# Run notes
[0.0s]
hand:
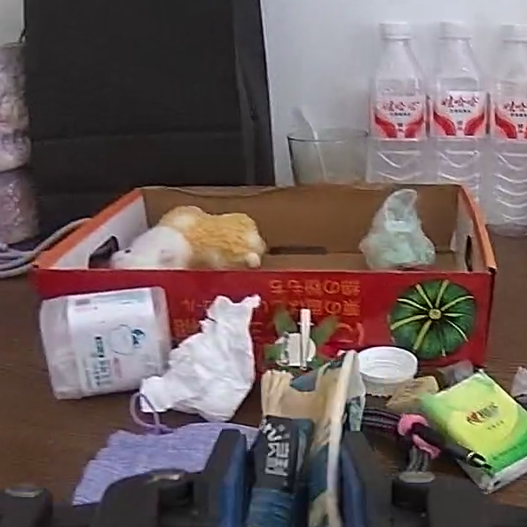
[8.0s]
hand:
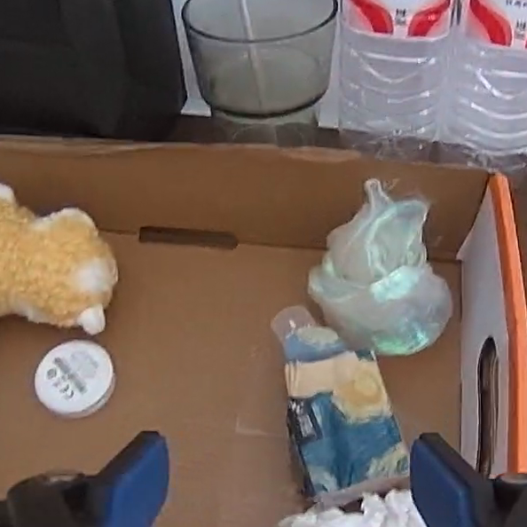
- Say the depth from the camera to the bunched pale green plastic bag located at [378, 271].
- 28.8 cm
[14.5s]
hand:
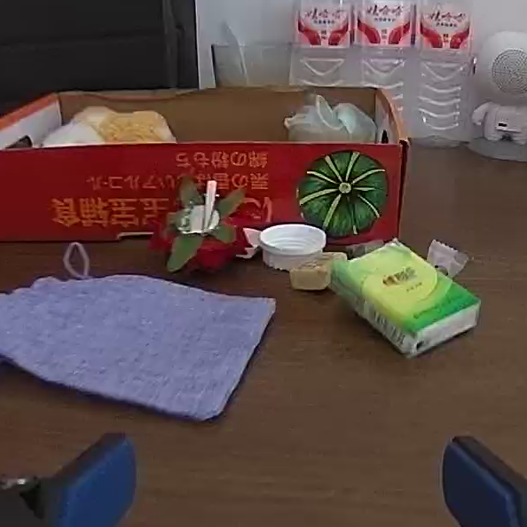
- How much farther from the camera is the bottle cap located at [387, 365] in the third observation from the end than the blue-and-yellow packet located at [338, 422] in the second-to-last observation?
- 14.8 cm
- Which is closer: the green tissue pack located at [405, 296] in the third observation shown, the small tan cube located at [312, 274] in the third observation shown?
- The green tissue pack
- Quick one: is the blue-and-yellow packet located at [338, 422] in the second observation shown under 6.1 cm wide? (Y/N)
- Y
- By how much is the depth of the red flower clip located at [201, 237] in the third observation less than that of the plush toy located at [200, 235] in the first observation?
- 20.7 cm
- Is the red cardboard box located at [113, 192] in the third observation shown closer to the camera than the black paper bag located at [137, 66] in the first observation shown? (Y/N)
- Y
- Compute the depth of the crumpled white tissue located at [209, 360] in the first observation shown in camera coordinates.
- 39.1 cm
